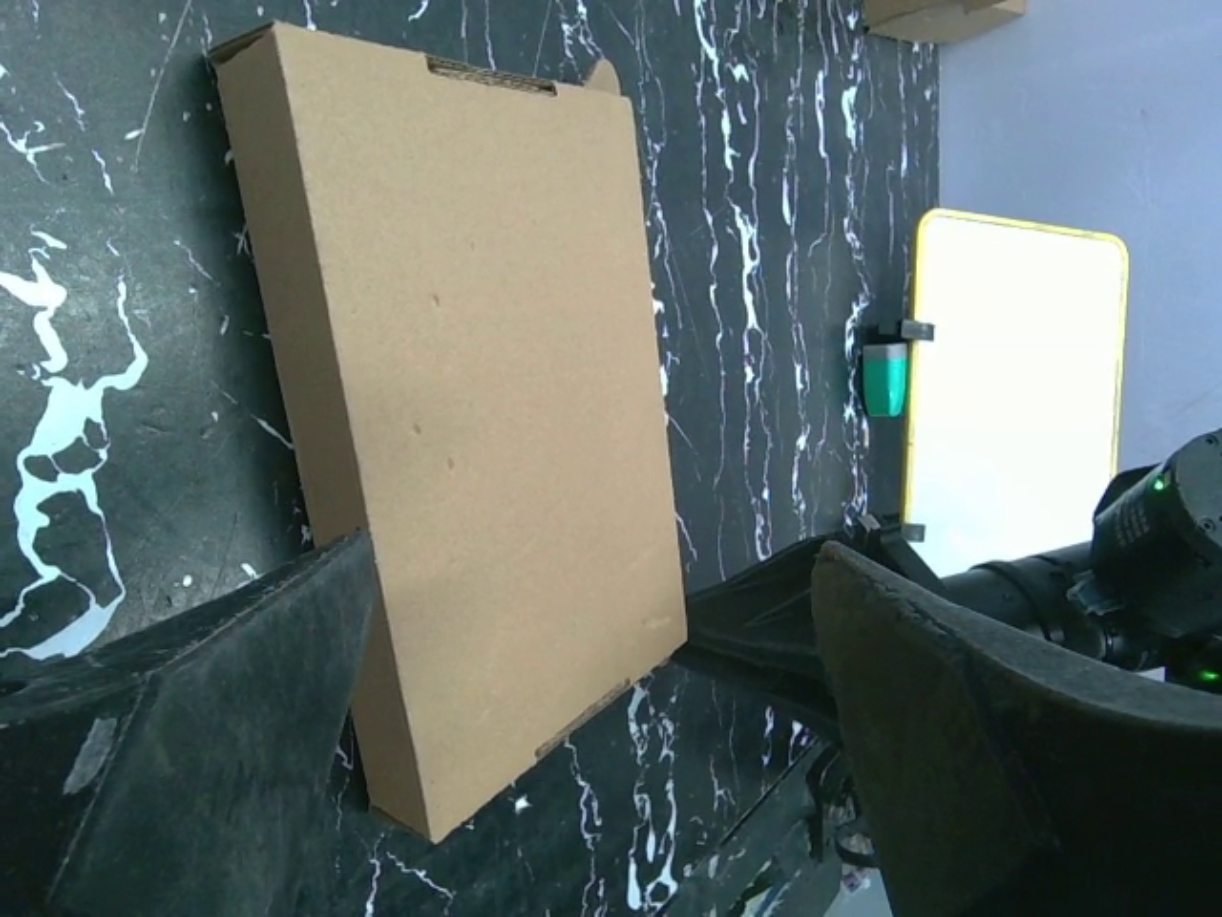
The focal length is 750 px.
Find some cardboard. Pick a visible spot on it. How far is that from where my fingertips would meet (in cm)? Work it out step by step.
Where the fingertips would meet: pixel (587, 559), depth ~ 14.9 cm
Cardboard: pixel (447, 228), depth ~ 19.1 cm
Ahead = object depth - fingertip depth = 19.1 - 14.9 = 4.2 cm
Right of the fingertips ~ -3.6 cm
Down from the fingertips ~ -7.9 cm
Distance = sqrt(ahead**2 + right**2 + down**2) = sqrt(4.2**2 + (-3.6)**2 + (-7.9)**2) = 9.6 cm
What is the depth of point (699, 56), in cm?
34.8
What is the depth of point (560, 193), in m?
0.224
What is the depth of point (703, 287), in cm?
35.8
